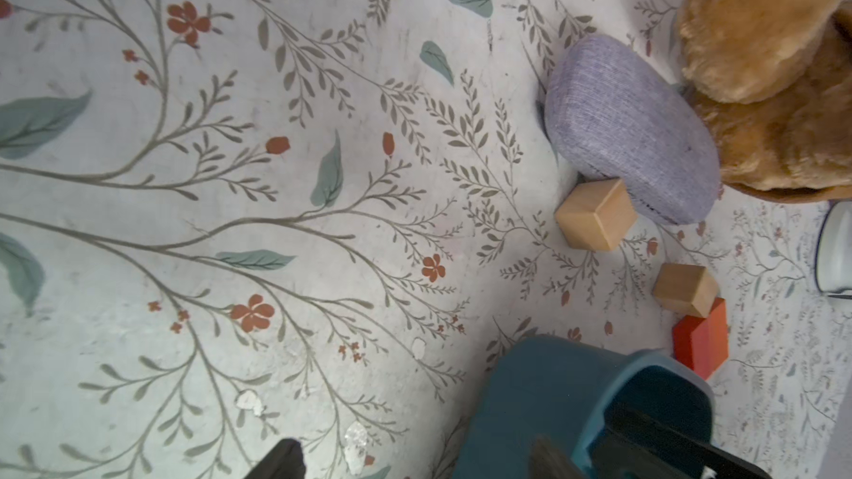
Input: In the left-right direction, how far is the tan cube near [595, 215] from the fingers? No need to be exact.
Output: 10 cm right, approximately.
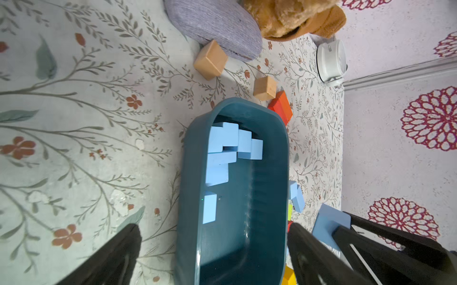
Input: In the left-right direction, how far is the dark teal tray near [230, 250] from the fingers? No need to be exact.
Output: 2 cm right, approximately.
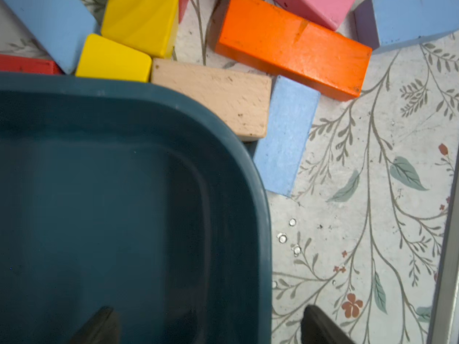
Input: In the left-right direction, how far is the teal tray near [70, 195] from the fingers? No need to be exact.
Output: 8 cm left, approximately.
